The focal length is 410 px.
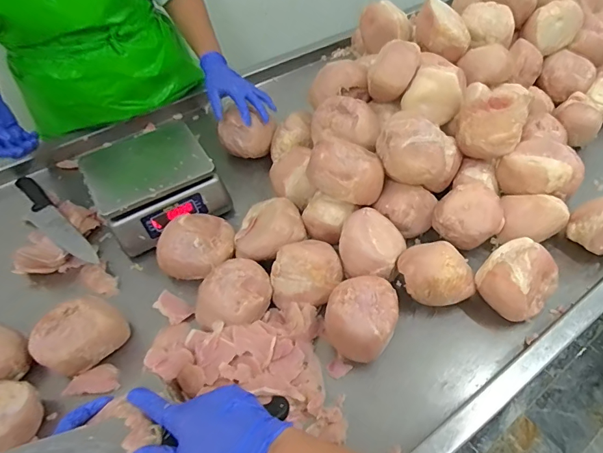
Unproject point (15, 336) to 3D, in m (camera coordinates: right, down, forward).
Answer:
(-0.457, 0.181, 0.740)

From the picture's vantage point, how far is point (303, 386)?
0.65 metres

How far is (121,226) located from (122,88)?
1.175 ft

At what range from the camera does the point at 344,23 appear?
176.3 centimetres

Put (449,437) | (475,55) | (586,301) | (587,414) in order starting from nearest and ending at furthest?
(449,437), (586,301), (475,55), (587,414)

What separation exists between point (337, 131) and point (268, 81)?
1.498ft

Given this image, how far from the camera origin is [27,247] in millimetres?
927

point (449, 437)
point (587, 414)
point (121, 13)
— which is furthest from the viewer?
point (587, 414)

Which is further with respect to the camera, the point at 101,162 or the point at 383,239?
the point at 101,162

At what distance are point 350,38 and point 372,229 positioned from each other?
2.538ft

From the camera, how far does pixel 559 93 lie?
3.141ft

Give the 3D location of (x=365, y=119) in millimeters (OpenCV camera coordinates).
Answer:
(130, -212, 810)

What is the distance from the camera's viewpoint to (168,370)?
0.70m

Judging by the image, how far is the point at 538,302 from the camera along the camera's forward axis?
0.65 metres

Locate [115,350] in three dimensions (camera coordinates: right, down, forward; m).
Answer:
(-0.313, 0.213, 0.754)

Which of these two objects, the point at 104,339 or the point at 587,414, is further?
the point at 587,414

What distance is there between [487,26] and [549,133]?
0.29m

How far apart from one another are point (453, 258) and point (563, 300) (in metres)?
0.23

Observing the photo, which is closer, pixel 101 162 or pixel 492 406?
pixel 492 406

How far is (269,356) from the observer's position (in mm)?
666

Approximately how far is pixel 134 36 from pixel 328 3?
967mm

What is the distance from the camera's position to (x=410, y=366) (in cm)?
65.8

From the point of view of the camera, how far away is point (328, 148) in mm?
741
